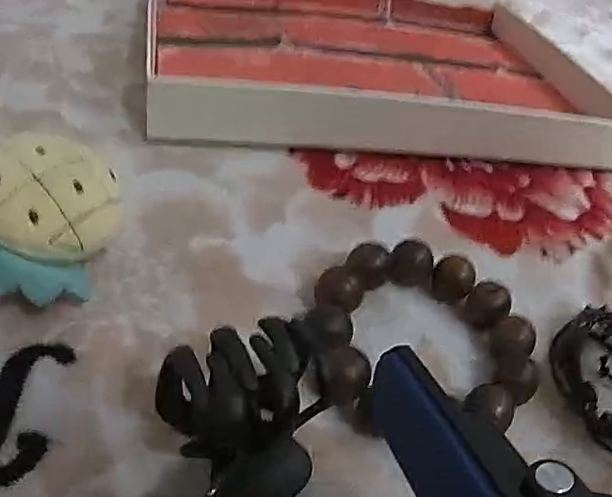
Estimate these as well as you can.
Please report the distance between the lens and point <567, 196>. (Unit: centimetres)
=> Point <567, 196> lies at roughly 32.7 cm from the camera.
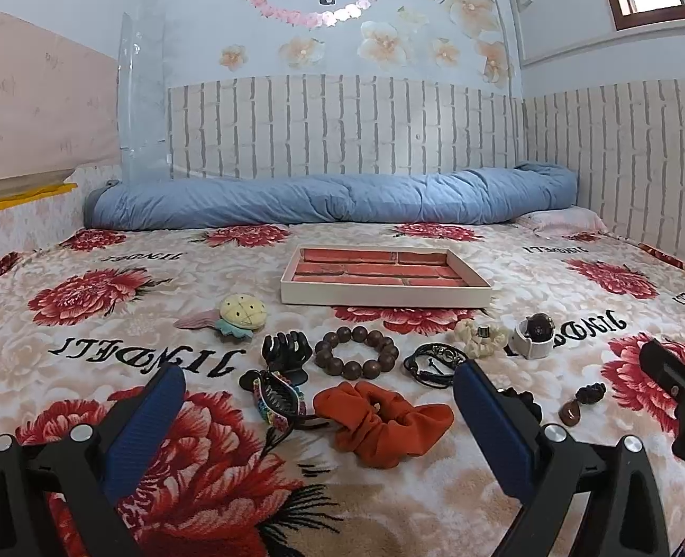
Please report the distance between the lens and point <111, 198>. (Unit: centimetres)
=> Point <111, 198> lies at roughly 97.2 cm from the camera.
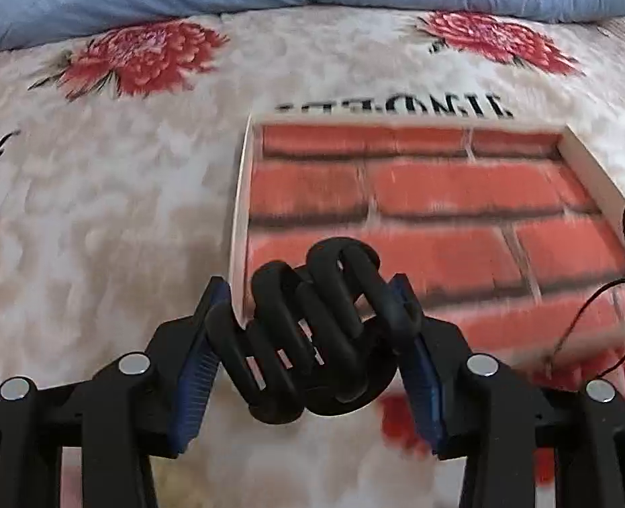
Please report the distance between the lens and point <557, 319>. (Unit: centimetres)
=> Point <557, 319> lies at roughly 25.5 cm from the camera.
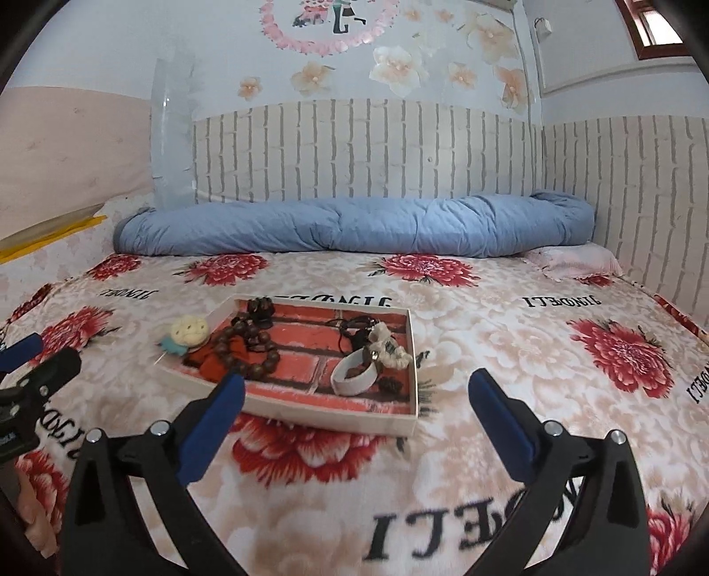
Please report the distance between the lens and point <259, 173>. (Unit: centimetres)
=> Point <259, 173> lies at roughly 117.2 cm from the camera.
